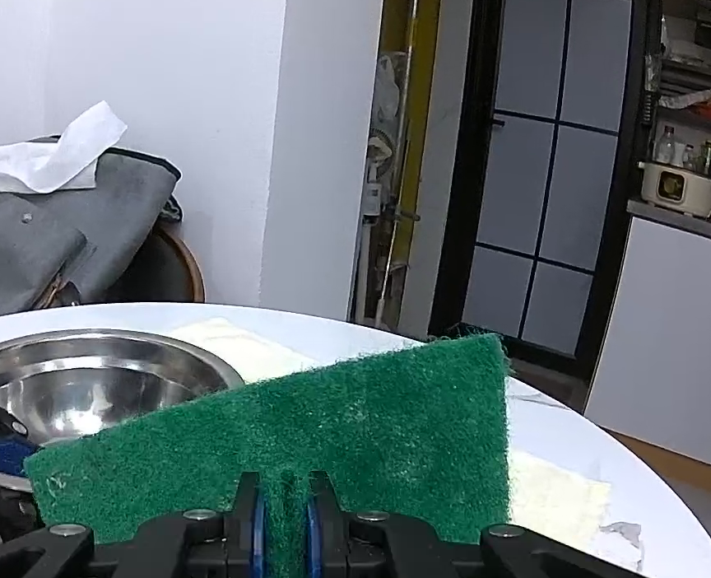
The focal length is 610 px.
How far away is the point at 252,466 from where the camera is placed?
4.90 inches

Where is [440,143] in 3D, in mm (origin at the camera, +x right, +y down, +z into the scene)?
(332, -559, 2297)

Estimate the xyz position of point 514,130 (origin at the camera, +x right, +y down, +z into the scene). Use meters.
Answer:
(0.608, -0.602, 2.213)

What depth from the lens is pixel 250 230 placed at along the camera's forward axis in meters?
0.729

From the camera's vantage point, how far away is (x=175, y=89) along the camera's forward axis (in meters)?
0.731

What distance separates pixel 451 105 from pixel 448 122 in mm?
65

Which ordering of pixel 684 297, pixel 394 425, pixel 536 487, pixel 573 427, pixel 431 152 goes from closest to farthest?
pixel 394 425, pixel 536 487, pixel 573 427, pixel 684 297, pixel 431 152

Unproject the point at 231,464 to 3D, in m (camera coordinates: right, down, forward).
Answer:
(-0.026, 0.038, 0.125)

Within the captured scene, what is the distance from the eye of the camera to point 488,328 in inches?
96.08

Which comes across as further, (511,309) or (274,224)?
(511,309)

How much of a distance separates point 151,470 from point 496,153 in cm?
229.6

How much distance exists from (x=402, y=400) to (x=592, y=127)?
7.270 feet

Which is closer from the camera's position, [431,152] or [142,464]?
[142,464]

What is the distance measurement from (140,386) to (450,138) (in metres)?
2.124

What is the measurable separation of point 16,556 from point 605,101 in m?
2.297

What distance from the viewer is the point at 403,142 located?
2.241 meters

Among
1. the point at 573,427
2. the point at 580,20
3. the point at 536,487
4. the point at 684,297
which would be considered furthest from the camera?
the point at 580,20

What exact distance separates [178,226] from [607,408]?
1434mm

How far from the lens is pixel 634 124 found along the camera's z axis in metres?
1.980

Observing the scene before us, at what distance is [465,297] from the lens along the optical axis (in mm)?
2456

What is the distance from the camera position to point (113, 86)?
780mm

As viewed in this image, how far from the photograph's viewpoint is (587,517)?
0.948ft

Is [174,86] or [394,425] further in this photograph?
[174,86]
